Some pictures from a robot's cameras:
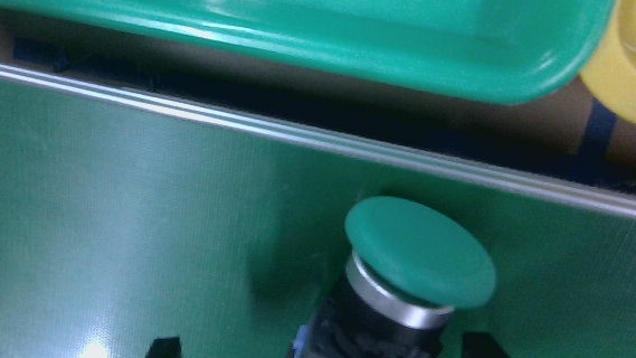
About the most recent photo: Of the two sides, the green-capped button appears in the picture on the right.
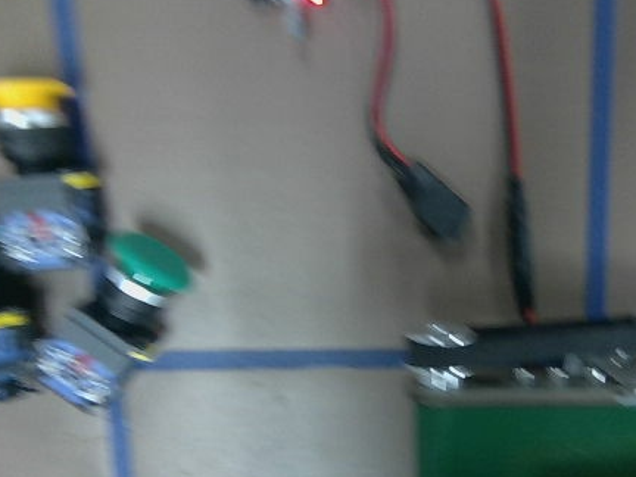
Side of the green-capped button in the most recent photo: left.
